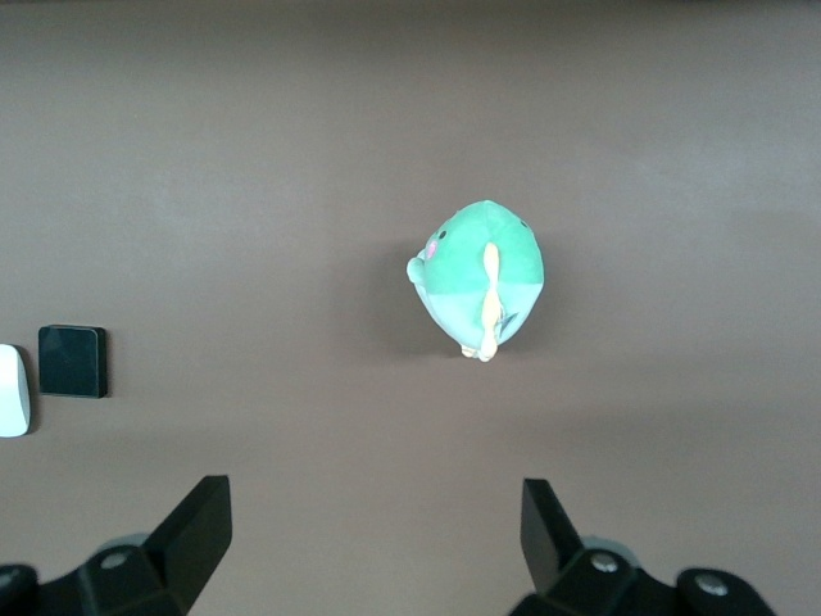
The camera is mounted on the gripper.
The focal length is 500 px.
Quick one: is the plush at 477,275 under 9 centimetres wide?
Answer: no
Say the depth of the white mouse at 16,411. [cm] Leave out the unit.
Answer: 58.2
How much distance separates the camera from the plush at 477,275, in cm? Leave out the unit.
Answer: 40.8
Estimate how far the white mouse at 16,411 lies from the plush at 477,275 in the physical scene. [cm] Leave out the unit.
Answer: 57.1
